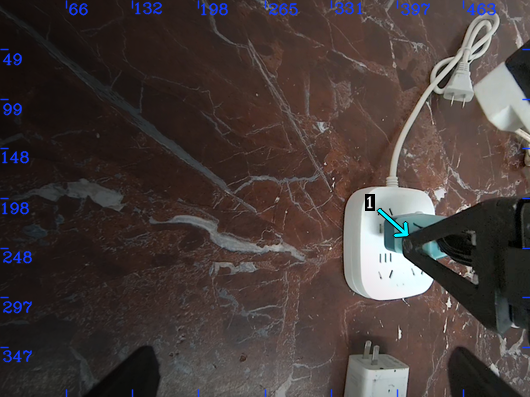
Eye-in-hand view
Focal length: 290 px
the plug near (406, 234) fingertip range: 15.8 cm
